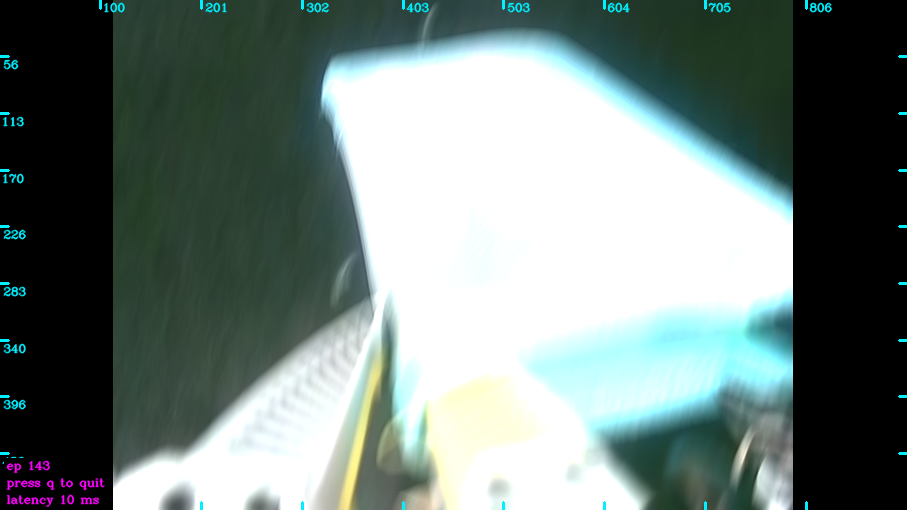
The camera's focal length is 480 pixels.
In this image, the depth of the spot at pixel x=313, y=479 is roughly 7.5 centimetres.
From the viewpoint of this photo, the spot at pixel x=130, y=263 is 27.3 centimetres away.
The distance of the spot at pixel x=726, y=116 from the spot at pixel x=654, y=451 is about 19.5 centimetres.
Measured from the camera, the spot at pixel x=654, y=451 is 26.5 centimetres away.
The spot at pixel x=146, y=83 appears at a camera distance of 28.0 centimetres.
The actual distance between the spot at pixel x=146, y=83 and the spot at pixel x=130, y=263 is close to 10.4 centimetres.
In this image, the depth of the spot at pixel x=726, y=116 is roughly 28.3 centimetres.
